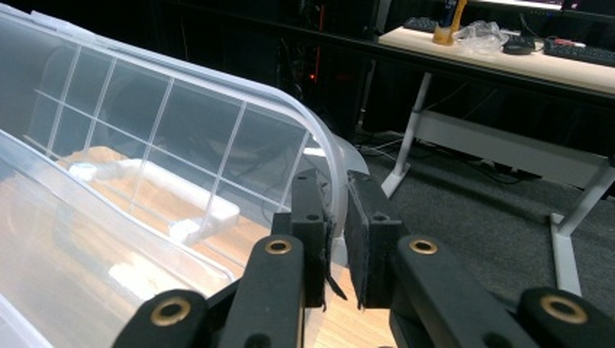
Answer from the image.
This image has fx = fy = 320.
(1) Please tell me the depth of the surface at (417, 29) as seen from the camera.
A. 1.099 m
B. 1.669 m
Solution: A
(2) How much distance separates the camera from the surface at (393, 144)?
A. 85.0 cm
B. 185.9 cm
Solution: B
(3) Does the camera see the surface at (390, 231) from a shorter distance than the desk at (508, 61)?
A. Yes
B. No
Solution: A
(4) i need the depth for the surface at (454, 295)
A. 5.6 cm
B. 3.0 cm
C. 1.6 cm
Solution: A
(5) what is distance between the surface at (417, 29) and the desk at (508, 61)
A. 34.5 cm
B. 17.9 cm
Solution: A
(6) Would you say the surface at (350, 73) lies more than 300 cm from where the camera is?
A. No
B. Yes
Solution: A
